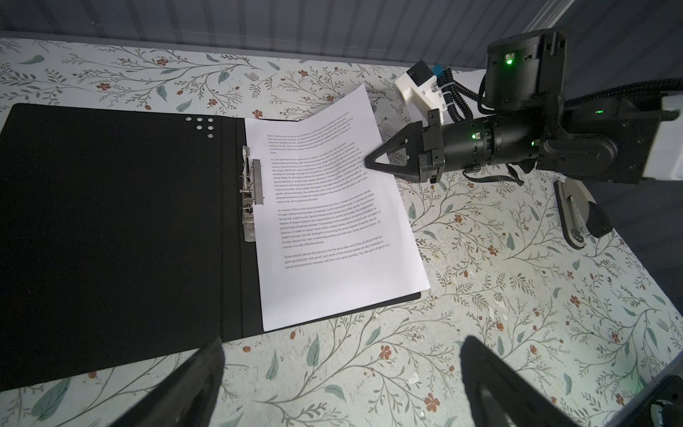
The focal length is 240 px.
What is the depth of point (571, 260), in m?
0.454
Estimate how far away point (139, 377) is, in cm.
22.6
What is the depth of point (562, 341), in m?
0.370
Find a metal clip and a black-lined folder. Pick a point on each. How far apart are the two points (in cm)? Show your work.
Metal clip: at (252, 191), depth ~ 32.9 cm
Black-lined folder: at (129, 269), depth ~ 25.8 cm
Difference across the image ~ 13.6 cm
Depth difference = 32.9 - 25.8 = 7.1 cm
Total distance = sqrt(difference across the image**2 + depth difference**2) = sqrt(13.6**2 + 7.1**2) = 15.3 cm
